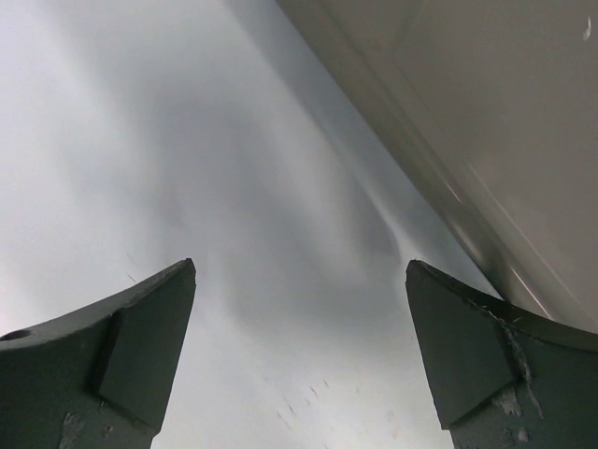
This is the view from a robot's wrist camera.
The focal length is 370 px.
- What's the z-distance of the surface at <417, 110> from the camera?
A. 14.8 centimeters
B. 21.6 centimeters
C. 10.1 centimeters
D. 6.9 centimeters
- A
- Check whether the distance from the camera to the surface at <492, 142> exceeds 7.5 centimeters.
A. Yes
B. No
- A
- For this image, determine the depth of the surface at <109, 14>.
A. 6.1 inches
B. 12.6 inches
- A
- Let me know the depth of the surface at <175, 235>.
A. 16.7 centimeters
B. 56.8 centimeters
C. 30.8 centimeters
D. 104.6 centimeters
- A
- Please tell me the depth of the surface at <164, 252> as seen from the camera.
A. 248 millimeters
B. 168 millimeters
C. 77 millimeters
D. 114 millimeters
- B
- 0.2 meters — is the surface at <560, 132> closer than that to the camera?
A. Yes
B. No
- A
